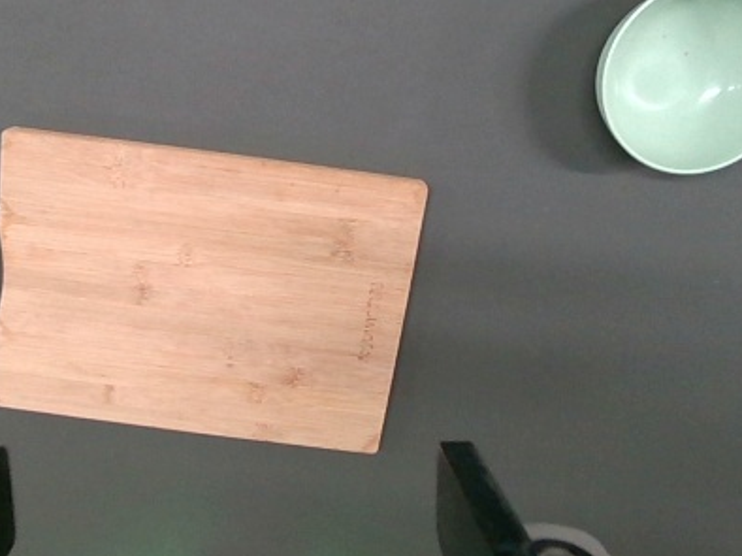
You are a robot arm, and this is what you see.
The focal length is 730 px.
In the pointing direction, the distance still to close between the jaws and the cutting board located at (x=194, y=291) is four hundred twenty-one millimetres.
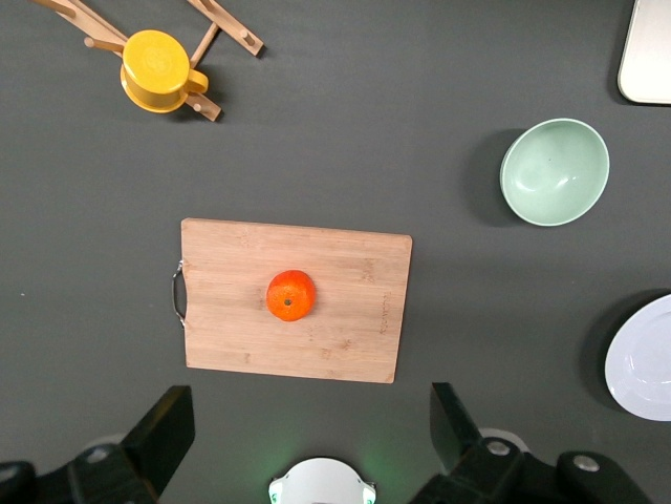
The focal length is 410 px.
In the pointing direction, the distance still to close between the jaws and the orange is three hundred eighty-one millimetres.
